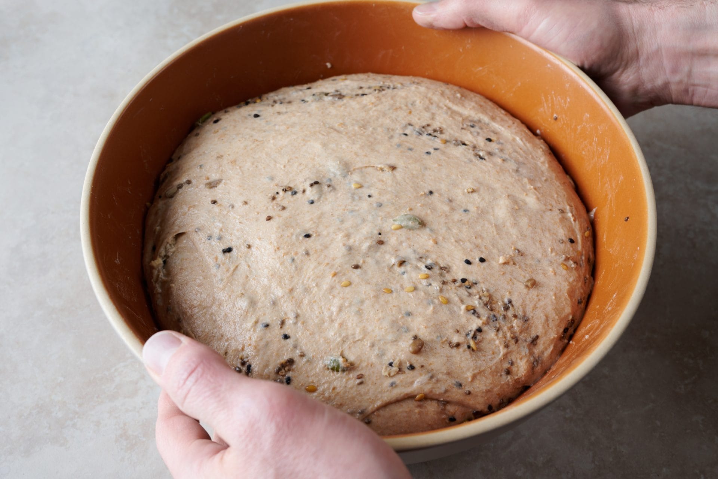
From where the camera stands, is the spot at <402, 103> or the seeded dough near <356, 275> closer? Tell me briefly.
the seeded dough near <356, 275>
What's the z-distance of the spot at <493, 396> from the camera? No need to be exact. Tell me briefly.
Maybe 35 cm.
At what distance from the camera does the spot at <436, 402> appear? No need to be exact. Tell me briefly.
About 35 cm.
